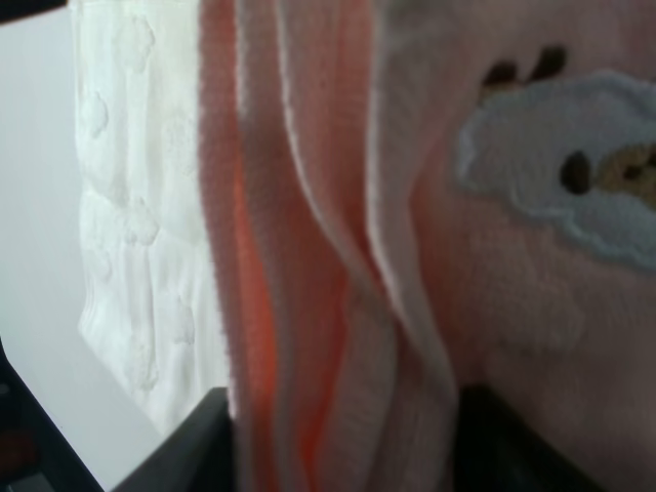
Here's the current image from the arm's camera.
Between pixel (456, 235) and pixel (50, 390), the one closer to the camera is pixel (456, 235).
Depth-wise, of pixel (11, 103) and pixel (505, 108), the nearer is pixel (505, 108).
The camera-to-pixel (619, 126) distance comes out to 5 inches.
